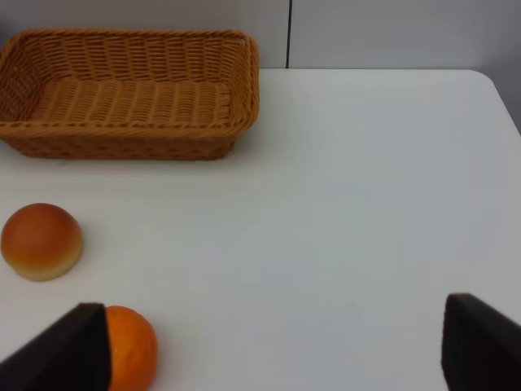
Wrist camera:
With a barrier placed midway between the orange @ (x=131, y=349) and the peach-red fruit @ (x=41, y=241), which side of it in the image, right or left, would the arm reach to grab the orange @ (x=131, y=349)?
right

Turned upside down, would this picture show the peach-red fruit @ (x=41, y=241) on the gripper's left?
no

